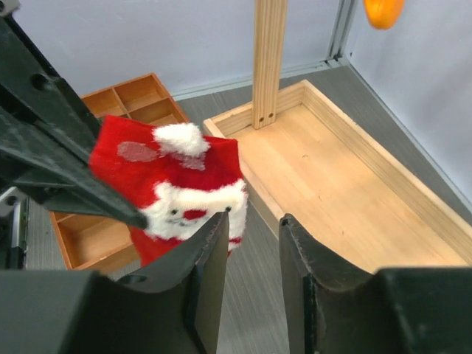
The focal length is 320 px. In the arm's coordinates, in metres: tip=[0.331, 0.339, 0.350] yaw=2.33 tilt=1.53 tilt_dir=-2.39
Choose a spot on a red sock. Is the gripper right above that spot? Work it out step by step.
Red sock: pixel (171, 167)
Spot straight below the gripper: (238, 350)
Offset right in the image ≈ -0.039 m
Offset up in the image ≈ 0.021 m
Image right, in the arm's axes = (cos(yaw), sin(yaw)) = (cos(2.33), sin(2.33)) = (-0.688, 0.725)
Image up, in the arm's axes = (-sin(yaw), cos(yaw)) = (-0.725, -0.688)
Move = offset right × image right + offset up × image up = -0.039 × (-0.688, 0.725) + 0.021 × (-0.725, -0.688) = (0.012, -0.043) m
New position = tip + move = (0.331, 0.339) + (0.012, -0.043) = (0.343, 0.296) m
Distance to move = √(0.012² + (-0.043)²) = 0.045 m
Lined up (within 0.02 m)? 0.045 ≥ 0.02, so no
